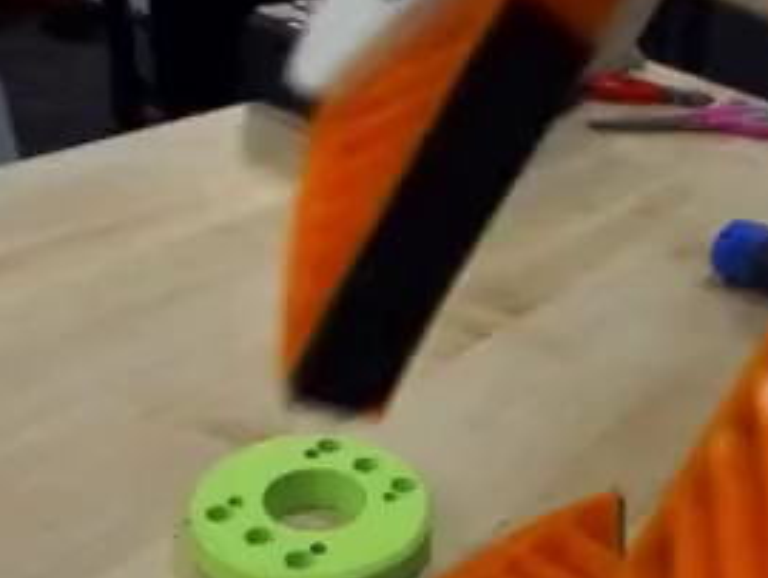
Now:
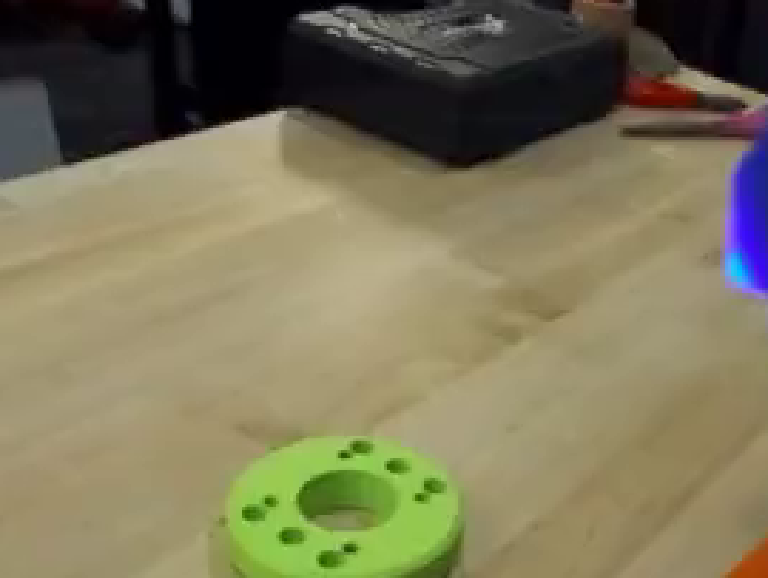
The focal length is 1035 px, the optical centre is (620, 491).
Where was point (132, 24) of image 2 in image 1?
[87, 17]
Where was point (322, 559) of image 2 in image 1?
[290, 560]
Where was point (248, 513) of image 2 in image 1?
[214, 514]
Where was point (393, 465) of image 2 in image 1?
[361, 464]
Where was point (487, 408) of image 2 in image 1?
[455, 405]
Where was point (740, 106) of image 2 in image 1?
[707, 100]
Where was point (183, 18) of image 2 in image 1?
[141, 10]
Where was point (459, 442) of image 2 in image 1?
[427, 440]
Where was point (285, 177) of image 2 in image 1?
[247, 172]
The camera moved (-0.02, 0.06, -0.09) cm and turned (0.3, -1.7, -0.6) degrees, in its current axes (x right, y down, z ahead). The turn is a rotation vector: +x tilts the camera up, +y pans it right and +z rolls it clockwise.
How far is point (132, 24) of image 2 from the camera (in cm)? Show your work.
In image 1: (87, 17)
Lens distortion: small
Corrected for the turn = (87, 17) rotated by (-0.3, 1.7, 0.6) degrees = (131, 25)
Parallax in x = 131 - 132 = -1 px, too small to triangulate
Depth by eye ~ 319.1 cm
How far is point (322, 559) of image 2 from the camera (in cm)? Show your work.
In image 1: (290, 560)
Lens distortion: small
Corrected for the turn = (290, 560) rotated by (-0.3, 1.7, 0.6) degrees = (323, 562)
Parallax in y = 562 - 559 = 3 px, too small to triangulate
Depth by eye ~ 37.2 cm
